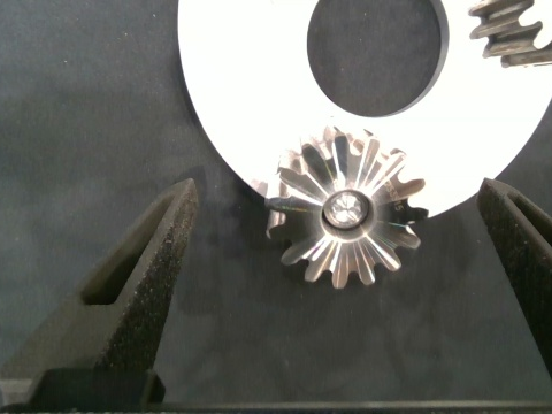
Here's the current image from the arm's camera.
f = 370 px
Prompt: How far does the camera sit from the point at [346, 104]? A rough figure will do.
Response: The z-distance from the camera to the point at [346, 104] is 14 cm.

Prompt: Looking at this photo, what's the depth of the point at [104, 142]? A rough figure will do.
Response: The distance between the lens and the point at [104, 142] is 15 cm.

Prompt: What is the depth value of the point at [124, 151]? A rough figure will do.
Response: The camera depth at the point at [124, 151] is 15 cm.

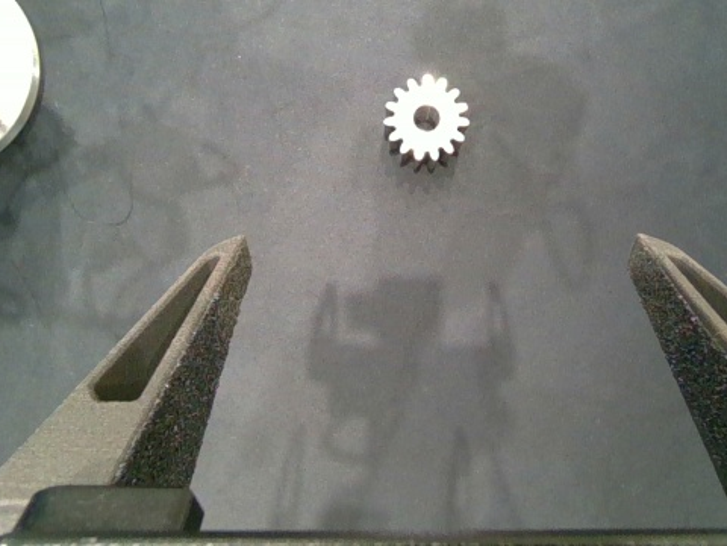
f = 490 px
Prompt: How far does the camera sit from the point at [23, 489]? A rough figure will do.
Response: The z-distance from the camera to the point at [23, 489] is 7 cm.

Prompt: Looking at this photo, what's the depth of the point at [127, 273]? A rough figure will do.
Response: The distance between the lens and the point at [127, 273] is 33 cm.

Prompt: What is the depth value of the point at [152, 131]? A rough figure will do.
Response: The camera depth at the point at [152, 131] is 33 cm.

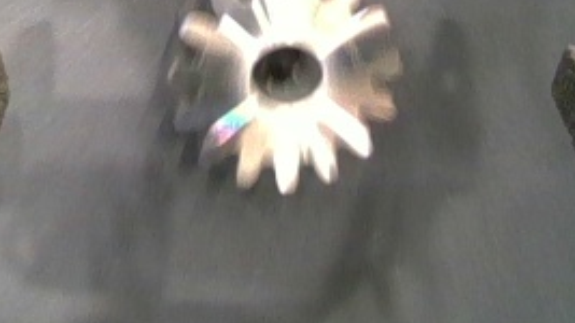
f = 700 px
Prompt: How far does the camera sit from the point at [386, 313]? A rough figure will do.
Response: The z-distance from the camera to the point at [386, 313] is 21 cm.

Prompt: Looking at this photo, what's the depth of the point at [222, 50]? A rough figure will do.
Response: The distance between the lens and the point at [222, 50] is 15 cm.

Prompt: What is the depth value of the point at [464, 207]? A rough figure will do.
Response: The camera depth at the point at [464, 207] is 20 cm.

